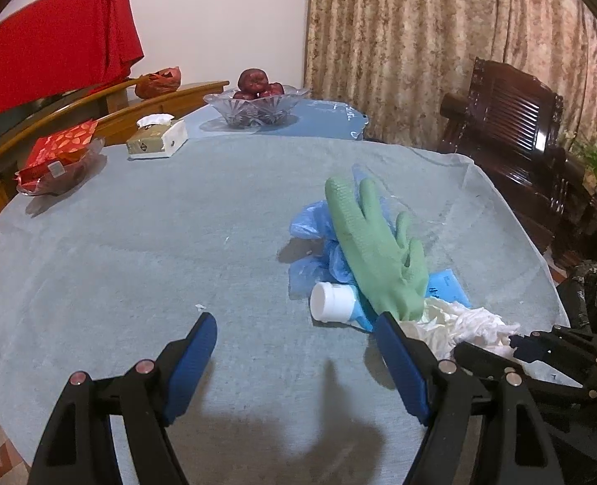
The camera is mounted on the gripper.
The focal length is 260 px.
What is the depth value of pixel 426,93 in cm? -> 160.9 centimetres.
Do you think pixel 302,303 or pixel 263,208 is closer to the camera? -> Pixel 302,303.
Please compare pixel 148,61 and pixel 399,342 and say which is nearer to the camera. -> Pixel 399,342.
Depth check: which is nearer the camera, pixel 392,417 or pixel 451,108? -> Pixel 392,417.
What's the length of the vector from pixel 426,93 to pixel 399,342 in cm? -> 220.1 centimetres.
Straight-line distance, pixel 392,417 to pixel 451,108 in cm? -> 130.8 centimetres.
